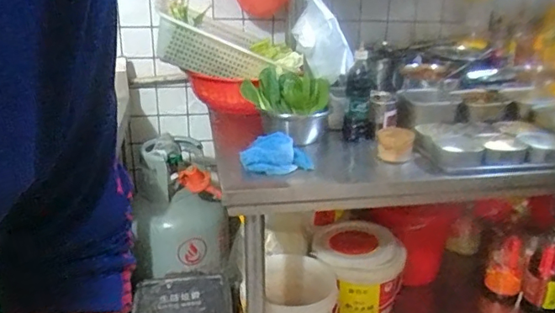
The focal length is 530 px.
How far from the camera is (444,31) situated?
5.943 ft

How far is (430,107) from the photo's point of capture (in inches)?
55.52

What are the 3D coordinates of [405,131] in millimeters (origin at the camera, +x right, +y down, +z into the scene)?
(308, -60, 1282)

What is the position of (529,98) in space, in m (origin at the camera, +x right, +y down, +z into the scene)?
(0.654, -0.150, 1.386)

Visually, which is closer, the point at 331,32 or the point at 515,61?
the point at 331,32

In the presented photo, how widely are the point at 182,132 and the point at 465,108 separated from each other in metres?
0.847

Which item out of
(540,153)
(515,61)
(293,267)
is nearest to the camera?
(540,153)

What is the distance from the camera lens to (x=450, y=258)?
6.545 feet

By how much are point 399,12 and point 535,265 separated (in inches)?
37.33

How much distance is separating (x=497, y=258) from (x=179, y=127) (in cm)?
114.0

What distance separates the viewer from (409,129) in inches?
51.32

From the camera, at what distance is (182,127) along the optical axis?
1687 millimetres

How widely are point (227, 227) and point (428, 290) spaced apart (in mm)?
842

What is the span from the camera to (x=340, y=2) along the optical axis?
185.1 centimetres

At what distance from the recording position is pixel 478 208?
1870mm

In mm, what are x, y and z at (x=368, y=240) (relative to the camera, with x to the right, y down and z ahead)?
(281, 258, 1646)

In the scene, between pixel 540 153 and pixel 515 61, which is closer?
pixel 540 153

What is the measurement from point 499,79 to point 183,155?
3.188 ft

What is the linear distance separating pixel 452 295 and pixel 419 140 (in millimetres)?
871

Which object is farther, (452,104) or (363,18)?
(363,18)

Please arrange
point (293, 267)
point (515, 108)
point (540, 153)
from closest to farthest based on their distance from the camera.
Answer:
point (540, 153) < point (515, 108) < point (293, 267)

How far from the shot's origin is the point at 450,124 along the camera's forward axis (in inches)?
52.51

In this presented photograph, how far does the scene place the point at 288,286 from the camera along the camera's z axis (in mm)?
1625
